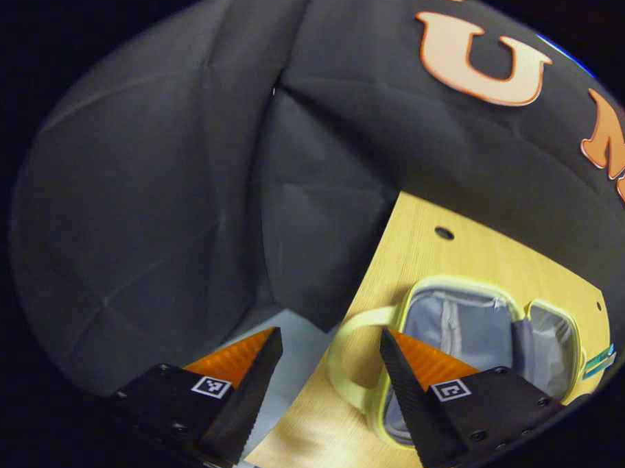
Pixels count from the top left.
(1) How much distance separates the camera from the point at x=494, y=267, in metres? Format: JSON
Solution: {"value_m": 0.385}
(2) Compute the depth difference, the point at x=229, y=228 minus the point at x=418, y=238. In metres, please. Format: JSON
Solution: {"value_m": 0.091}
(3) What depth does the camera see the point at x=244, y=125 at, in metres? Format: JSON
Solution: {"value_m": 0.416}
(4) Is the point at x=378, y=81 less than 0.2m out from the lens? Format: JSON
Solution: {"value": false}
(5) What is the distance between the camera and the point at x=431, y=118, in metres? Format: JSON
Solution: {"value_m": 0.393}
